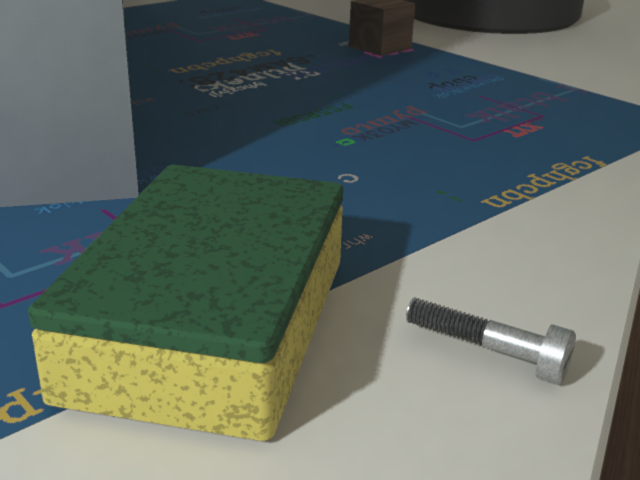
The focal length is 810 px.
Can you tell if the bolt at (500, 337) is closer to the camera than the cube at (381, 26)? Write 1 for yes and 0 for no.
1

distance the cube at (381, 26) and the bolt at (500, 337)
Roughly 32.3 cm

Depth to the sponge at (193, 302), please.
Roughly 19.4 cm

